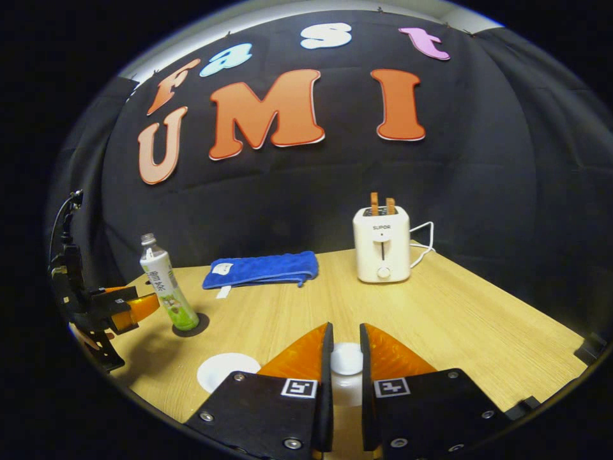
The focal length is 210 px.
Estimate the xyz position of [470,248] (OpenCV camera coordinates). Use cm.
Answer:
(57.1, 7.1, 55.3)

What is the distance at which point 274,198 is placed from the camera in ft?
2.18

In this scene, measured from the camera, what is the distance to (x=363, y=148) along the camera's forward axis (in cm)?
58.3

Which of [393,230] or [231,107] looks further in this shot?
[231,107]

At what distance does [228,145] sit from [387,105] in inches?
21.10

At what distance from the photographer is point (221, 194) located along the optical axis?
2.192 feet

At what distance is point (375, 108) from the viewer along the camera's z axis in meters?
0.52

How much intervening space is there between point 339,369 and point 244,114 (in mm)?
746

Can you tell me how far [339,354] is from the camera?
0.350 ft

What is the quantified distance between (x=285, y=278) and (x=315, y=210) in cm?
26.9

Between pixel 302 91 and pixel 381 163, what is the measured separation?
384mm

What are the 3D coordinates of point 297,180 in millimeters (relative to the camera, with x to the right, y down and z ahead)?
(-33, -178, 639)

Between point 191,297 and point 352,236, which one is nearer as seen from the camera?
point 191,297

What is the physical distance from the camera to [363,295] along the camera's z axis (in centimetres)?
41.1

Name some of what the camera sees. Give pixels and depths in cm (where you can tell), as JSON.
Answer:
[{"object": "wooden table", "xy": [476, 332], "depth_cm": 19.2}, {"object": "bottle", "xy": [166, 291]}, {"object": "white teacup lid", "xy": [347, 359], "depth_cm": 10.1}, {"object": "coaster", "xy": [202, 324], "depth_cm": 36.5}, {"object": "folded blue towel", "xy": [262, 268], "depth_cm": 59.4}, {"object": "white toaster", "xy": [382, 244], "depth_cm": 41.5}]

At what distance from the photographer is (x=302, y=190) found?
2.131 feet

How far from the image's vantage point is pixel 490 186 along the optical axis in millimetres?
449

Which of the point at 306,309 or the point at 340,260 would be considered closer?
the point at 306,309
